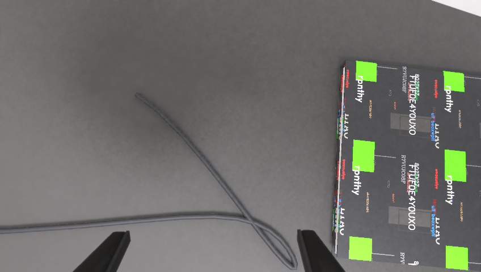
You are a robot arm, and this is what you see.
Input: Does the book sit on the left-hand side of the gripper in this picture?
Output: no
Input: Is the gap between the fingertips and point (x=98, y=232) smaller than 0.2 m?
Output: yes
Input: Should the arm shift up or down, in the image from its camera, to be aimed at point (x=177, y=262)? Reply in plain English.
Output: It's down.
